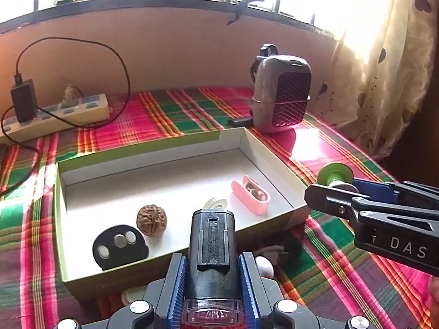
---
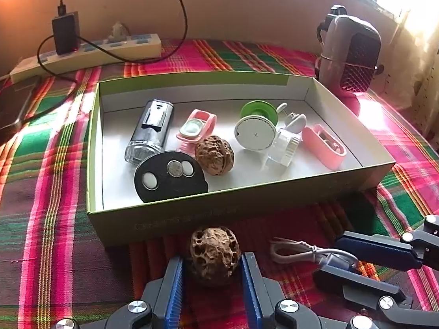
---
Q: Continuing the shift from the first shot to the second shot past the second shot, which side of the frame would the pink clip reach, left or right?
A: Right.
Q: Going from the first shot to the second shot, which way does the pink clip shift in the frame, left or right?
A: Right.
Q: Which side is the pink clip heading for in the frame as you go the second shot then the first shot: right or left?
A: Left.
